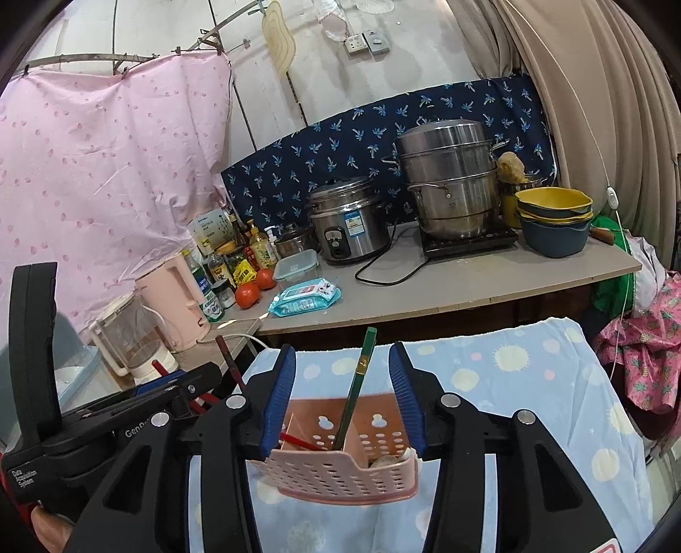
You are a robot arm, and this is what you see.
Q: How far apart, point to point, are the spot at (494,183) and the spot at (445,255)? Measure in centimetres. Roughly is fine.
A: 26 cm
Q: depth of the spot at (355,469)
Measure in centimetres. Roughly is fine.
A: 20 cm
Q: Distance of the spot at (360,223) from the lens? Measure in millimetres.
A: 812 mm
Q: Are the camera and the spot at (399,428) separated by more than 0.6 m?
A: no
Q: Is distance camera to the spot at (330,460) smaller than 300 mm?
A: yes
